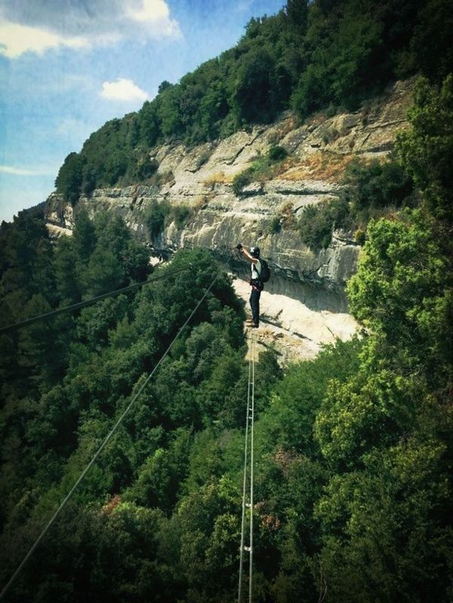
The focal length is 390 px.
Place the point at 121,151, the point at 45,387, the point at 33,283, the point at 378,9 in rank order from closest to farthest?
the point at 378,9, the point at 45,387, the point at 33,283, the point at 121,151

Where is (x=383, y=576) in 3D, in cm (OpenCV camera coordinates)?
(434, 759, 1081)

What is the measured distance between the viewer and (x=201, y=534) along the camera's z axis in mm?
13922

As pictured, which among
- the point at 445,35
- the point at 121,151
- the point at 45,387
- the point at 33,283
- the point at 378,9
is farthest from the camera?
the point at 121,151

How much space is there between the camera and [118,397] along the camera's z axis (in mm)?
29078

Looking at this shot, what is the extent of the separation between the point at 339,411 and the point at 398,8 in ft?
82.9

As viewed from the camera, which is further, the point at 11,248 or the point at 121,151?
the point at 121,151

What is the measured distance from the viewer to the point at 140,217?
44.1 metres

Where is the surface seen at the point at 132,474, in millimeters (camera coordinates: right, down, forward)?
(-5592, 10309, 23312)

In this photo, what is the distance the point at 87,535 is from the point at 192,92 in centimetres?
4704

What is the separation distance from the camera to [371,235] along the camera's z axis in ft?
39.2

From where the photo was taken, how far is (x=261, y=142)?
34.4 m

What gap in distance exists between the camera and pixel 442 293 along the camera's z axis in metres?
10.5

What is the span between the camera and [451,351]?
981cm

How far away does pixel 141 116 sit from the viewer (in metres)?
57.4

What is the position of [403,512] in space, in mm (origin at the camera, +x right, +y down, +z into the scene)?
(5101, 6080, 11289)

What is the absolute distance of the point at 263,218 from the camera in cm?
2625

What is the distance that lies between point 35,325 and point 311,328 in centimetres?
2567

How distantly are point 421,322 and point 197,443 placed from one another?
15723 mm

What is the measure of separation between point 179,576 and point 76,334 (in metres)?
28.7

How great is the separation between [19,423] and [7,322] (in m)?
11.0

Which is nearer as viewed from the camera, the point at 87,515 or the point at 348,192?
the point at 87,515

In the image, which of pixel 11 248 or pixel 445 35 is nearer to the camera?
pixel 445 35
